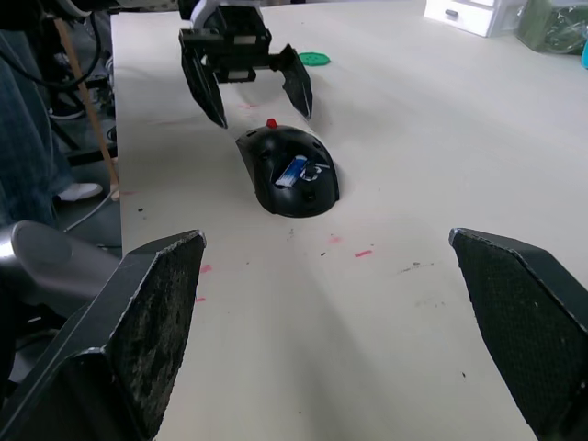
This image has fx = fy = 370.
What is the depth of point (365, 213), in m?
0.272
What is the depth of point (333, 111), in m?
0.401
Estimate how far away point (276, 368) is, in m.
0.177
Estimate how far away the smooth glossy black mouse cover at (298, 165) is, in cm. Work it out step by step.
Actual span: about 6.3 cm
Opposite edges: (252, 183), (329, 154)
Span in pixels = sqrt((329 - 252)^2 + (183 - 154)^2) = 82 px
Distance from the camera = focal length * actual span / span in pixels = 370 * 6.3 / 82 = 28.4 cm
